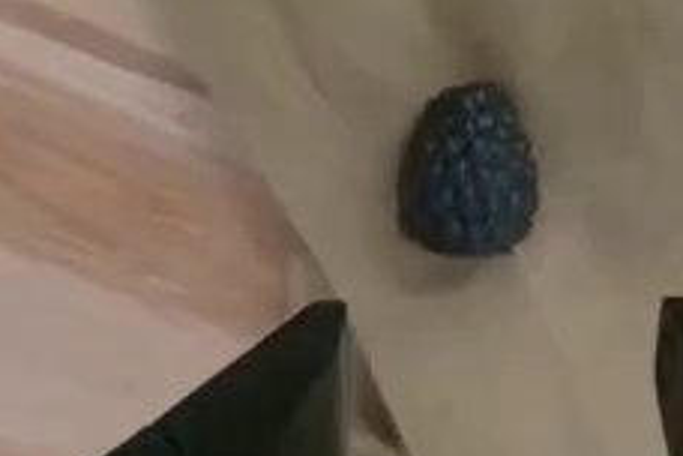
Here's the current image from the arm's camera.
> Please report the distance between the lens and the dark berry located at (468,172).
~0.151 m
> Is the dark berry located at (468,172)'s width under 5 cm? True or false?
true
